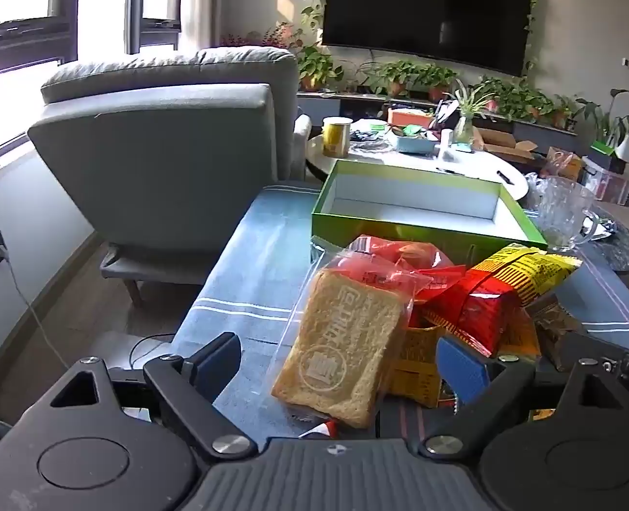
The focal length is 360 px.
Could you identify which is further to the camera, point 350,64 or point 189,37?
point 350,64

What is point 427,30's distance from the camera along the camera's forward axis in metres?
2.173

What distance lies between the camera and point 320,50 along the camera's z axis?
231.5cm

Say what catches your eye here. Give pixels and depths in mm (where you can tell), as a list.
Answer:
- bread packet (344, 346): 255 mm
- empty green box (414, 220)

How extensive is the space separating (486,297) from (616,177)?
9.462 feet

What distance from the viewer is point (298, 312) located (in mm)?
352

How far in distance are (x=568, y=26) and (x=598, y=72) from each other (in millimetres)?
528

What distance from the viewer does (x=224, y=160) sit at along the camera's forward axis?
66.4cm

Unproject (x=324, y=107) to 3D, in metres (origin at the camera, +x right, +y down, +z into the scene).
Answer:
(0.058, -1.018, 2.361)

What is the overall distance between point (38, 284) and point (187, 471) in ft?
4.162

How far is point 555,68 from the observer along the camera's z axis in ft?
7.307

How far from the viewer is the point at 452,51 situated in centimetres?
224.6

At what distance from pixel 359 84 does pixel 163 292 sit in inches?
80.55

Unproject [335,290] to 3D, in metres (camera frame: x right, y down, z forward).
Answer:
(0.016, 0.026, 0.272)

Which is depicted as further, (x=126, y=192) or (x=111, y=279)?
(x=111, y=279)

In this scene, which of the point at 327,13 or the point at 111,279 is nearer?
the point at 111,279

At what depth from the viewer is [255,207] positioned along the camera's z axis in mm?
551

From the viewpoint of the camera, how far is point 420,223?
523 millimetres
